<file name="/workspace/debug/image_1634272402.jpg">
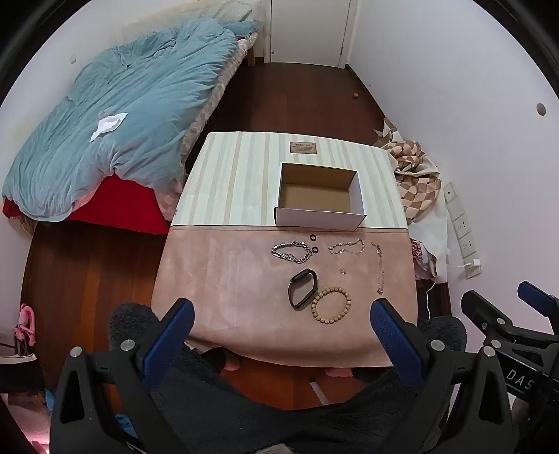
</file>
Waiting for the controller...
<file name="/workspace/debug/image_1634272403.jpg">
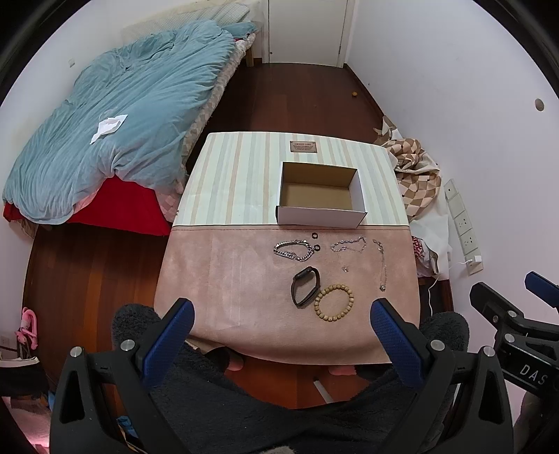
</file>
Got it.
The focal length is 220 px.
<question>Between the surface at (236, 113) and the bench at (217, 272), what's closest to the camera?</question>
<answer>It's the bench at (217, 272).</answer>
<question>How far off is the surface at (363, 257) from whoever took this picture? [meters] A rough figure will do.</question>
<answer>It's 0.44m away.</answer>
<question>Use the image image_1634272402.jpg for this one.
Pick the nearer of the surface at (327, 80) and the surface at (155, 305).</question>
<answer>The surface at (155, 305), it seems.</answer>
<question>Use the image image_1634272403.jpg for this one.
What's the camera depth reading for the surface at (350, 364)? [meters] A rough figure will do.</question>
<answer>The camera is 0.37m from the surface at (350, 364).</answer>
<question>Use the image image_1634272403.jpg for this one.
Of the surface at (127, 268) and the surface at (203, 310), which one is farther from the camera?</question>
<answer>The surface at (127, 268) is more distant.</answer>
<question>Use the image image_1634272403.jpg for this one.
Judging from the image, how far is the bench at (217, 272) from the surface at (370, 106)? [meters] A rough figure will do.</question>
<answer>I'd say 1.84m.</answer>
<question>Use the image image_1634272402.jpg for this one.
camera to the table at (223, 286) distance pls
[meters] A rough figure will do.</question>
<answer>Somewhere near 0.40m.</answer>
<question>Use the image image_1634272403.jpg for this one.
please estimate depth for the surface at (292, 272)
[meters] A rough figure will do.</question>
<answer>The surface at (292, 272) sits about 0.42m away.</answer>
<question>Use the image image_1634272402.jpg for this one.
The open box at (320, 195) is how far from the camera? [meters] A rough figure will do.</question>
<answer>Estimated at 0.50m.</answer>
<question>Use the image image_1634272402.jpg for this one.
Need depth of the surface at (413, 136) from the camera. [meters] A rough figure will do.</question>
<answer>That's 1.01m.</answer>
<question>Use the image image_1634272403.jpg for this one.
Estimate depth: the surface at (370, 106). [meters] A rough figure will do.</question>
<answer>Estimated at 1.49m.</answer>
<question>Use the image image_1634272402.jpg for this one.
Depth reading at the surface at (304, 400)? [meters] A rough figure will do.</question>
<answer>0.65m from the camera.</answer>
